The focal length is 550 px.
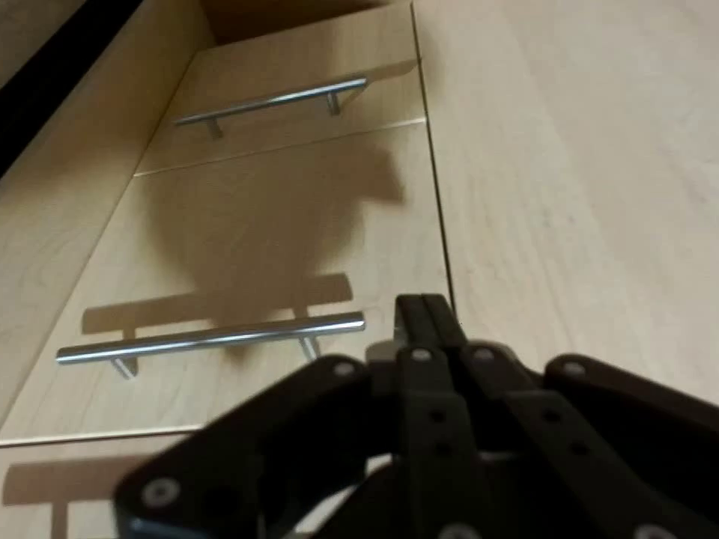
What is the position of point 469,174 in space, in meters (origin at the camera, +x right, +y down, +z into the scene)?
(0.086, -0.075, 0.444)

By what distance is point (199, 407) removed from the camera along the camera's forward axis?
0.328m

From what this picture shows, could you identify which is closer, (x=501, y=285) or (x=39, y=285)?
(x=501, y=285)

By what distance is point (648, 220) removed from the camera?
371 millimetres

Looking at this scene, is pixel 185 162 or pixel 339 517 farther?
pixel 185 162

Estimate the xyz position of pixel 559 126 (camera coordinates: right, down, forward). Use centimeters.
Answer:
(16.3, -11.7, 46.6)

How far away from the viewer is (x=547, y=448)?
0.092 metres

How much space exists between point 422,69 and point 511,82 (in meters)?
0.102

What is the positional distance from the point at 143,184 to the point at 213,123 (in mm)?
97

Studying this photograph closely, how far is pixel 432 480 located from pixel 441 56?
58.6cm

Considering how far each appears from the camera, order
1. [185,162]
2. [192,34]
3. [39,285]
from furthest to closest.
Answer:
[192,34], [185,162], [39,285]

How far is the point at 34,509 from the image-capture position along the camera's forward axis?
11.76 inches

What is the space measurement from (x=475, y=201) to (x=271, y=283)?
0.540 feet

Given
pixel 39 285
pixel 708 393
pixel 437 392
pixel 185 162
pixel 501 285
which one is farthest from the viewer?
pixel 185 162

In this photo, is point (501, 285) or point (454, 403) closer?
point (454, 403)

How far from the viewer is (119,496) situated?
0.265 ft

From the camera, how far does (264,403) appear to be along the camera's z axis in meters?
0.107

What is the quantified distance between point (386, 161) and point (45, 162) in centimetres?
28.3

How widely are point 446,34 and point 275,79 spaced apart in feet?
0.663

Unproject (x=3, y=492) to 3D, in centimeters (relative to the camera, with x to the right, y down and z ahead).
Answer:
(-21.0, 13.2, 31.0)

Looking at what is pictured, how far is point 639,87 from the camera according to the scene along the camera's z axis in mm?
482

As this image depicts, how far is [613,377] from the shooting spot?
0.121 m

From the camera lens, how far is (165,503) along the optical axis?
0.081m
